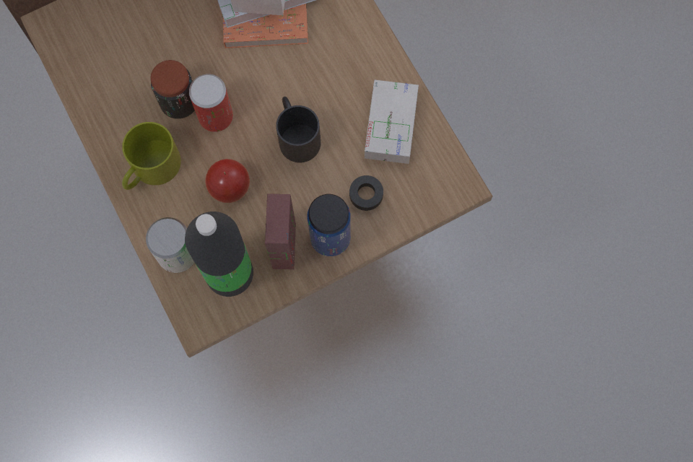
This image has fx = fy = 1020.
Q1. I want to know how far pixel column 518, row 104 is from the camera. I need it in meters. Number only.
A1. 2.61

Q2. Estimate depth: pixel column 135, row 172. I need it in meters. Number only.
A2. 1.86

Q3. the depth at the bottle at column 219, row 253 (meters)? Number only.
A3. 1.60

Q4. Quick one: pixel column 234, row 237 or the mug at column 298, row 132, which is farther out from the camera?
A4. mug at column 298, row 132

